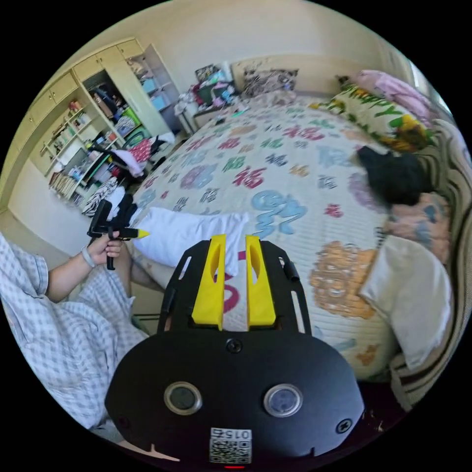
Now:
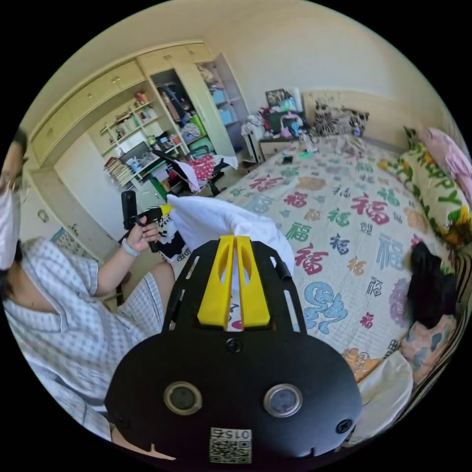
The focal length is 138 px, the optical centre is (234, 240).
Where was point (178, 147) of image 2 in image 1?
[114, 142]
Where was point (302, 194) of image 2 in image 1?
[235, 138]
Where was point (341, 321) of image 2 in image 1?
[302, 217]
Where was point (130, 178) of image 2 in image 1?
[74, 188]
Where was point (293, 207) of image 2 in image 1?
[227, 149]
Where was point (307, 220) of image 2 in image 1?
[241, 153]
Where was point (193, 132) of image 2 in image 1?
[127, 124]
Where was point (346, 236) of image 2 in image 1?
[281, 153]
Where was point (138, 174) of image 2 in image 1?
[81, 181]
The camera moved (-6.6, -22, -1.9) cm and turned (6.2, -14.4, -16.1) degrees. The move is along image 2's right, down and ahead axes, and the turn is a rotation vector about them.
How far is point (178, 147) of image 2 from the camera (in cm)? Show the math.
Same point in image 1: (114, 142)
Lens distortion: too large to triangulate
Estimated depth ≈ 216.6 cm
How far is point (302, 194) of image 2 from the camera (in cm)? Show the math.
Same point in image 1: (235, 138)
Lens distortion: too large to triangulate
Estimated depth ≈ 76.3 cm
